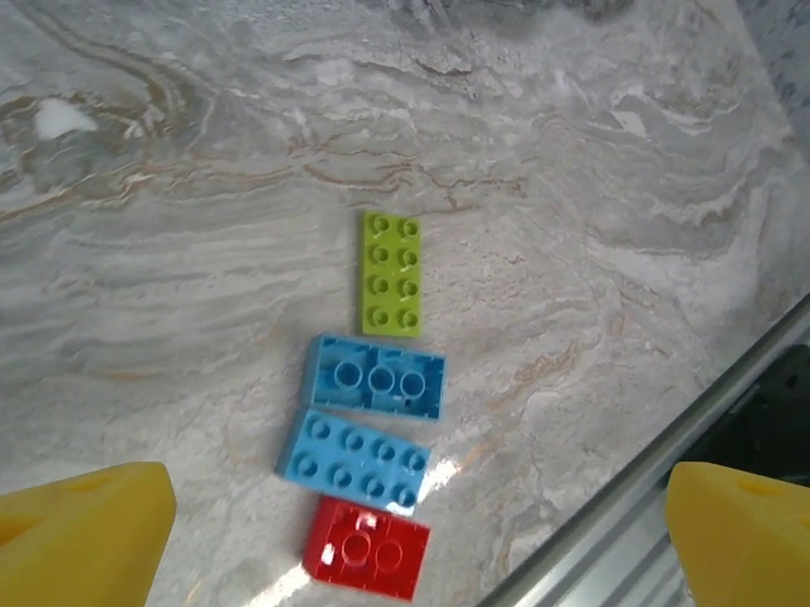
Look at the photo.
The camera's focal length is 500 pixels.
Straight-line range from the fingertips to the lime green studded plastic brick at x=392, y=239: eighteen centimetres.
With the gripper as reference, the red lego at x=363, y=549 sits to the left.
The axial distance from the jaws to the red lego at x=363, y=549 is eight centimetres.
